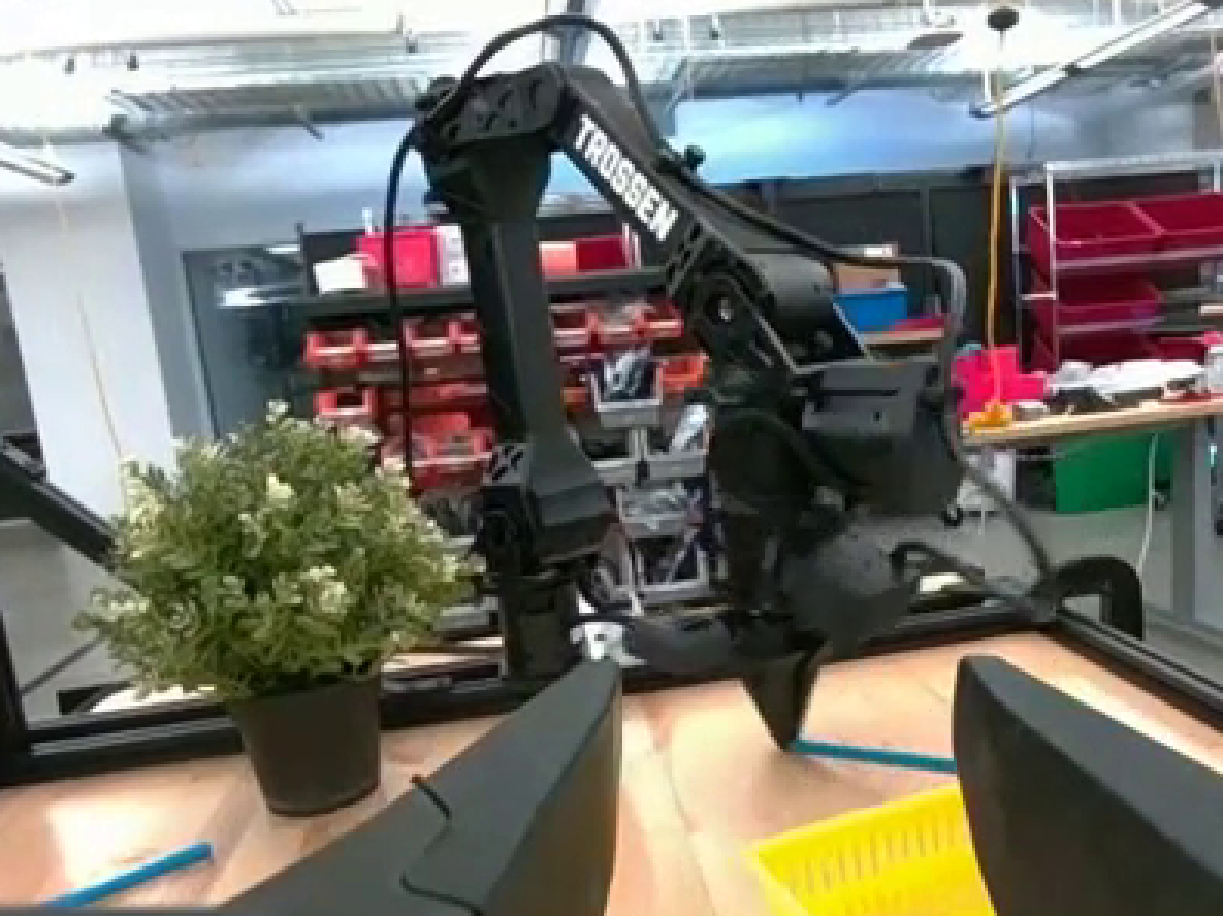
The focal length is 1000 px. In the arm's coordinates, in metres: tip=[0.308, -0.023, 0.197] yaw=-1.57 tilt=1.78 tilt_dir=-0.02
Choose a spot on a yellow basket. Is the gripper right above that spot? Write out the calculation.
Yellow basket: pixel (874, 874)
Where the gripper would land: below the picture
Error right in the picture ≈ 0.044 m
Error up in the picture ≈ 0.255 m
Picture right, in the arm's axes = (cos(yaw), sin(yaw)) = (cos(-1.57), sin(-1.57)) = (0.001, -1.000)
Picture up, in the arm's axes = (-sin(yaw), cos(yaw)) = (1.000, 0.001)
Move = error right × picture right + error up × picture up = 0.044 × (0.001, -1.000) + 0.255 × (1.000, 0.001) = (0.255, -0.044) m
Goal = tip + move = (0.308, -0.023) + (0.255, -0.044) = (0.563, -0.067) m
Distance to move = √(0.255² + (-0.044)²) = 0.259 m
Lined up (within 0.02 m)? 0.259 ≥ 0.02, so no
